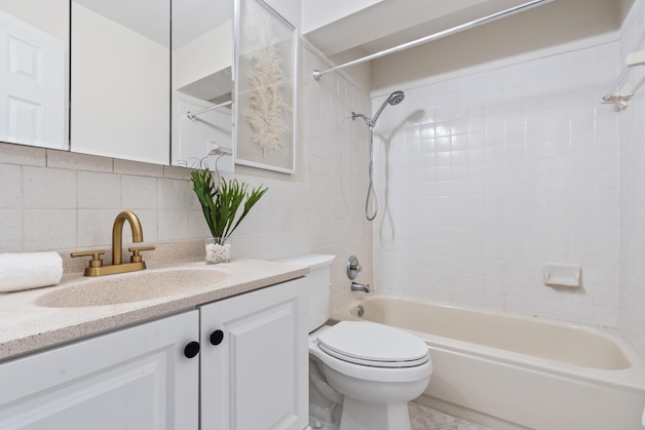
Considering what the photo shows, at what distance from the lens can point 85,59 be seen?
2.85 feet

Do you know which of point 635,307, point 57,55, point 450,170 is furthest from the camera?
point 450,170

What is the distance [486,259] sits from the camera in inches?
81.1

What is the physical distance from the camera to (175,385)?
0.60m

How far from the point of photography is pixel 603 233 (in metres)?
1.74

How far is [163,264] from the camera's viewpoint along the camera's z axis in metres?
1.04

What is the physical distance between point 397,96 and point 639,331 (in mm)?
1806

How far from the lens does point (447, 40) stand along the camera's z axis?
86.9 inches

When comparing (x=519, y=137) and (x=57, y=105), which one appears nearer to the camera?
(x=57, y=105)

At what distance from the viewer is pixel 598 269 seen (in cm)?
175

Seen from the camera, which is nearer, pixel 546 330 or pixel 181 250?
pixel 181 250

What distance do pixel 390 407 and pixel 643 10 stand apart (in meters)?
2.14

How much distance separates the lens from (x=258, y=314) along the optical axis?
2.62ft

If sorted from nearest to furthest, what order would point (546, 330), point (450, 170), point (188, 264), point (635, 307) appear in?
1. point (188, 264)
2. point (635, 307)
3. point (546, 330)
4. point (450, 170)

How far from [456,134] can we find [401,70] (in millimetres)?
710

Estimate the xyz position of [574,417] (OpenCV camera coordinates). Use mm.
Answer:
(1088, 874, 1269)

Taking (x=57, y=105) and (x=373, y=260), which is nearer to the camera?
(x=57, y=105)

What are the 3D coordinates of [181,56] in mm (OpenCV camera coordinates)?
(-534, -597, 1117)

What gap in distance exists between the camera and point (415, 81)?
2.33m

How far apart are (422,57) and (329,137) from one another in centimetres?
108

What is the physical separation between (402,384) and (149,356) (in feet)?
3.16

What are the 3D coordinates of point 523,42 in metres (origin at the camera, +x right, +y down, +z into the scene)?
(1.33, -1.15, 1.96)

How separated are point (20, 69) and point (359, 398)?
1546 mm
